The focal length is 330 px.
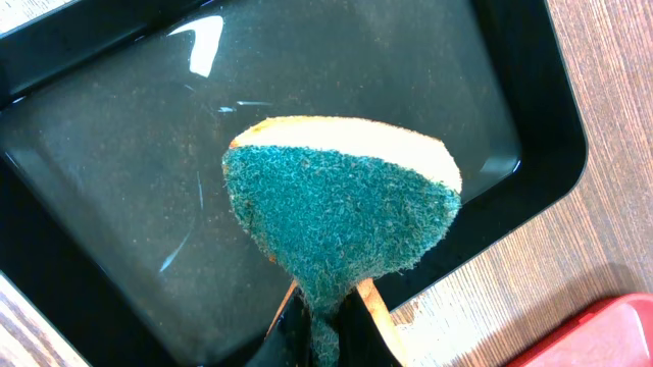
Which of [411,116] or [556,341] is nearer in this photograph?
[411,116]

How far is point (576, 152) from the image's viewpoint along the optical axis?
184 mm

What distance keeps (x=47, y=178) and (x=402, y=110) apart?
191mm

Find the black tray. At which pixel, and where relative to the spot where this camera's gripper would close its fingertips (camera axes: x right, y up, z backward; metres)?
[121, 174], offset (-0.105, 0.039, -0.074)

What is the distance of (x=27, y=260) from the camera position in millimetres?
139

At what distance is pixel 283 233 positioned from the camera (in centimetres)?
7.5

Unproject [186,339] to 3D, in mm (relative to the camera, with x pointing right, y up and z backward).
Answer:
(-82, -91, -192)

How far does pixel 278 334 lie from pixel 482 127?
19.1 centimetres

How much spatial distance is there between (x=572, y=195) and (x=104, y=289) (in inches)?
12.10

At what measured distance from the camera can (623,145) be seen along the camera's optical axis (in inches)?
9.54

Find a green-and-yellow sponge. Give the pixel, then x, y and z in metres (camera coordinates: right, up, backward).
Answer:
(342,208), at (0.003, -0.005, -0.071)

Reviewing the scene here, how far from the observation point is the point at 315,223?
0.073 m

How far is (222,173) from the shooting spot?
0.181 meters

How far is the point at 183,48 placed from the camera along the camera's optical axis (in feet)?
0.543

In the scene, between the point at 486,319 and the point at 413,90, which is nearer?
the point at 413,90

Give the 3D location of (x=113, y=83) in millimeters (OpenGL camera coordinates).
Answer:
(-105, 50, -161)

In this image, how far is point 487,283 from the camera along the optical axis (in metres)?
0.236

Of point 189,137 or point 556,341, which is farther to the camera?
point 556,341

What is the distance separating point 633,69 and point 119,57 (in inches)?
12.85
